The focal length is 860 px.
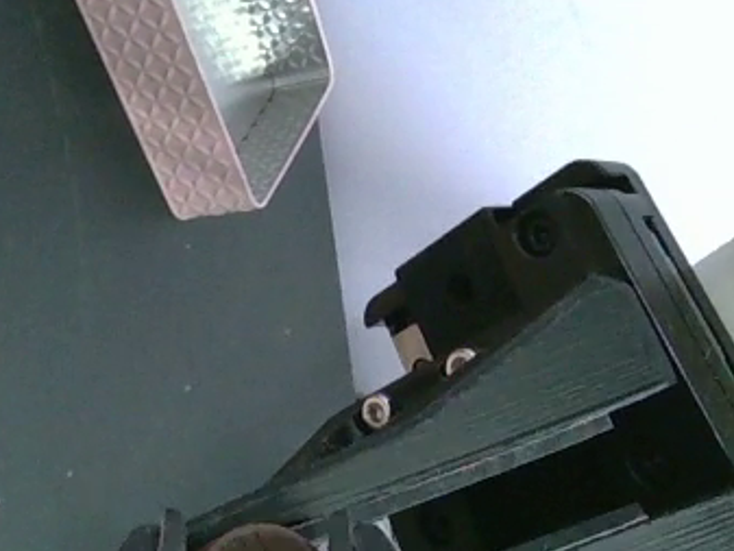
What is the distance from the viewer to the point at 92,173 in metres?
0.398

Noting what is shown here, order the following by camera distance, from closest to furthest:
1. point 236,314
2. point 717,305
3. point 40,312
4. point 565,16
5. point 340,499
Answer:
1. point 340,499
2. point 717,305
3. point 40,312
4. point 236,314
5. point 565,16

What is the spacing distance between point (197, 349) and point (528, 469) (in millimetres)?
350

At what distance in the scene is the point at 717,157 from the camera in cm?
66.0

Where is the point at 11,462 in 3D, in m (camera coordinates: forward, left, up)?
(0.332, 0.144, -0.076)

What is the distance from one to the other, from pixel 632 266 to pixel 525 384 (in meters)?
0.032

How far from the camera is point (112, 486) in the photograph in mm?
395

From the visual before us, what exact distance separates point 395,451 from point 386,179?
2.061ft

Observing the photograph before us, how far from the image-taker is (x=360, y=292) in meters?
0.752

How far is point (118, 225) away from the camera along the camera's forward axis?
41.5 cm

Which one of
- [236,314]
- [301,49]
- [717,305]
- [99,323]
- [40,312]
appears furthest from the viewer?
[301,49]

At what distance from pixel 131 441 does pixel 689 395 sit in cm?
33.1

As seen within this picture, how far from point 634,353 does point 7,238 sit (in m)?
0.282

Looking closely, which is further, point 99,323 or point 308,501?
point 99,323

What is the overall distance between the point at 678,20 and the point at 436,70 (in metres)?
0.178

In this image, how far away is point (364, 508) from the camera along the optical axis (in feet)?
0.340

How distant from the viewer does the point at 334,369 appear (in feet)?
2.227

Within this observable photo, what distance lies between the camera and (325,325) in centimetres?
67.0

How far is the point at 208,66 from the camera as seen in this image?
0.517 meters

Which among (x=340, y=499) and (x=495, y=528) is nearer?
(x=340, y=499)

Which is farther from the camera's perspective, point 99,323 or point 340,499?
point 99,323

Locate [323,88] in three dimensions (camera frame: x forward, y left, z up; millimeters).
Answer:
(566, 30, 124)

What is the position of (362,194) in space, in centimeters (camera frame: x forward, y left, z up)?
(73.5, 0.6, 6.9)
